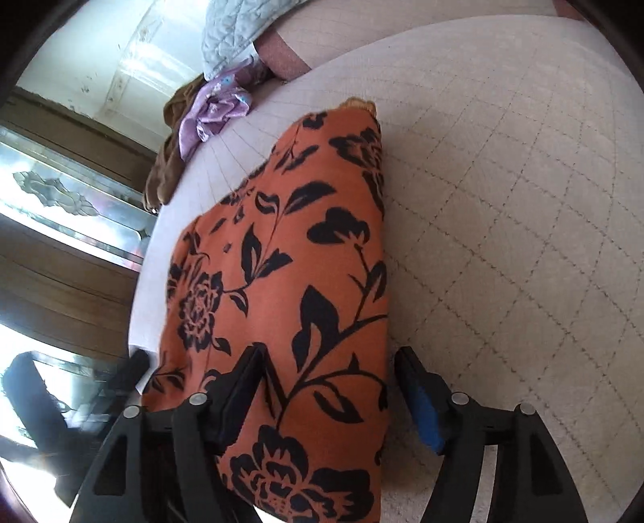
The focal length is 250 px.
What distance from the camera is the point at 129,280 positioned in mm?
824

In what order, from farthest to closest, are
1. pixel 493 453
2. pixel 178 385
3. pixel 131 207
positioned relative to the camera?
pixel 131 207
pixel 178 385
pixel 493 453

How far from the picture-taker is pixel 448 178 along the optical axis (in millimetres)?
138

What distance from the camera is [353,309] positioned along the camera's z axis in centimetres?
10.0

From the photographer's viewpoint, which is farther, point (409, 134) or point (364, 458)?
point (409, 134)

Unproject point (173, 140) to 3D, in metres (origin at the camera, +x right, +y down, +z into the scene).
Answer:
(-0.474, -0.442, 0.568)

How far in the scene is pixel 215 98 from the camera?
41.9 centimetres

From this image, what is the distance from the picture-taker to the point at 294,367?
0.098m

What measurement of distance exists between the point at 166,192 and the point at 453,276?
778mm

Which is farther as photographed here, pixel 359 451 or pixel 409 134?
pixel 409 134

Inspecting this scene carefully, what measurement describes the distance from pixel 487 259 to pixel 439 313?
4.0cm

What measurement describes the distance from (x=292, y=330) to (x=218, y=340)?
0.074m

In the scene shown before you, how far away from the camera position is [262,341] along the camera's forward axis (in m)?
0.113

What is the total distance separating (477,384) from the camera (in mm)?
97

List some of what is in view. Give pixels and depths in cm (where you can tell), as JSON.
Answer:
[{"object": "glass door", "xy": [60, 200]}, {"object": "grey quilted pillow", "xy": [241, 31]}, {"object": "purple garment", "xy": [217, 108], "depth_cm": 43.8}, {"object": "brown garment", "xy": [165, 169], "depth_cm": 58.9}, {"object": "bed", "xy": [502, 241], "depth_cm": 10.8}]

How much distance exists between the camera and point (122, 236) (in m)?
0.814

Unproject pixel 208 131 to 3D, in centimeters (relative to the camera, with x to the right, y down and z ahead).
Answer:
(-29.3, -37.7, 48.4)

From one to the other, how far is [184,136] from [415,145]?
25.25 inches
